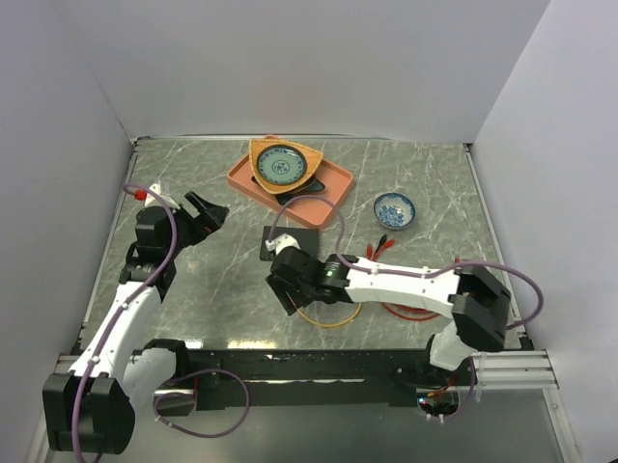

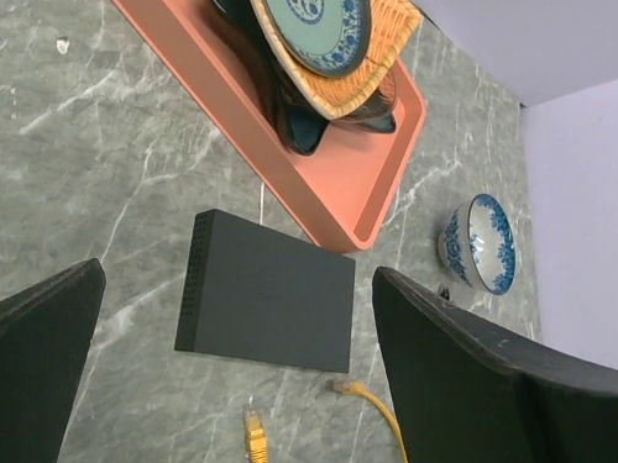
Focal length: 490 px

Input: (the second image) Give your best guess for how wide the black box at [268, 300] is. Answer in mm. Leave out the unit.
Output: 98
